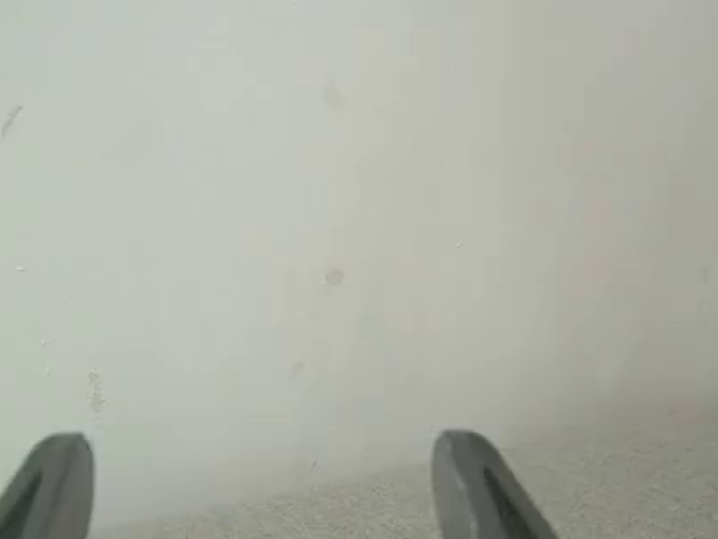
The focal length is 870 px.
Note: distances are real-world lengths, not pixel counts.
I'm wondering how far point (x=522, y=353) is from point (x=165, y=0).
Answer:
Around 296 millimetres
hey which is further back, point (x=55, y=213) or point (x=584, y=178)
Answer:
Point (x=584, y=178)
Of point (x=165, y=0) and point (x=522, y=353), which has the smaller depth?
Answer:
Point (x=165, y=0)
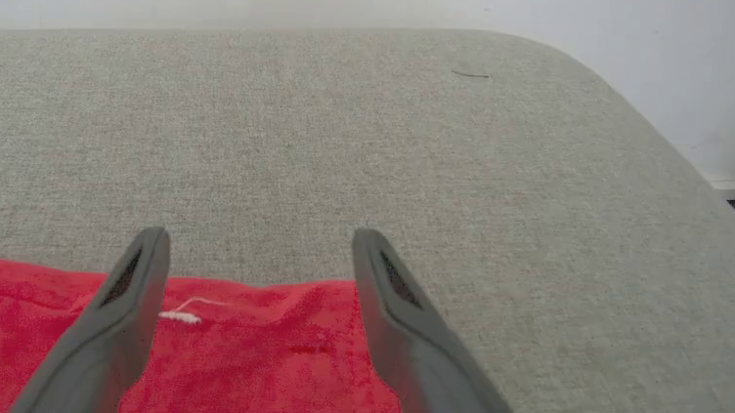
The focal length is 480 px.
I'm wondering how far point (x=451, y=3) is from point (x=396, y=194).
Answer:
Around 321 millimetres
hey which is further back, point (x=374, y=143) or point (x=451, y=3)
Answer:
Point (x=451, y=3)
Of point (x=605, y=378) and point (x=31, y=312), which has the smaller depth?
Answer:
Point (x=31, y=312)
